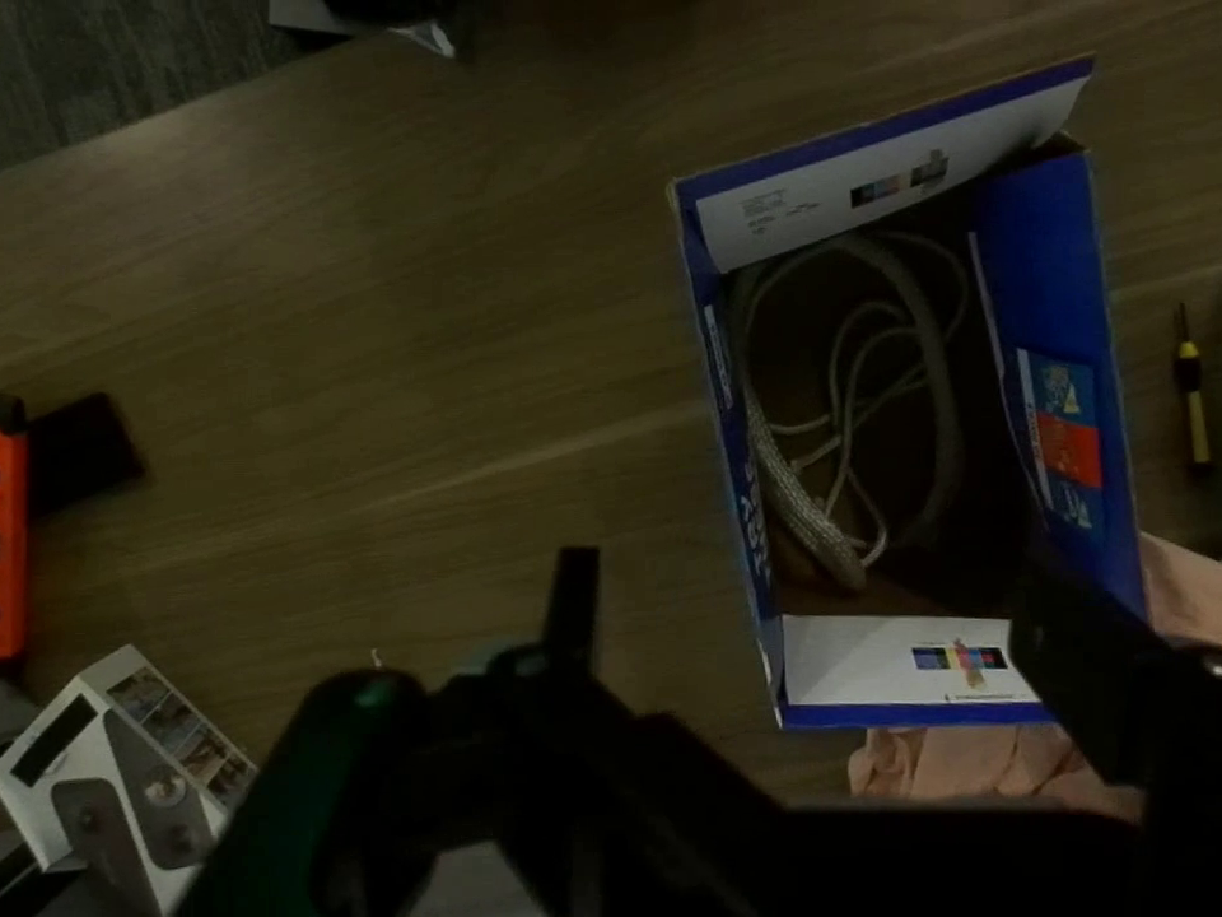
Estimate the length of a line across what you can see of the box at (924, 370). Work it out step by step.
True size ≈ 25.8 cm
Opposite edges: (879, 121), (989, 722)
Size in pixels = √((989 − 879)² + (722 − 121)²) = 611 px
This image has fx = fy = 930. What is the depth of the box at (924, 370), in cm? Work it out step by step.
Depth = focal length × true size ÷ size in pixels = 930 × 25.8 ÷ 611 = 39.3 cm
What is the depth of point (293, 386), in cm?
65.4
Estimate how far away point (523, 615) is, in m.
0.671
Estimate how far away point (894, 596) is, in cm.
62.6
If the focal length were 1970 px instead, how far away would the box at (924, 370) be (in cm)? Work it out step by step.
Depth = focal length × true size ÷ size in pixels = 1970 × 25.8 ÷ 611 = 83.2 cm
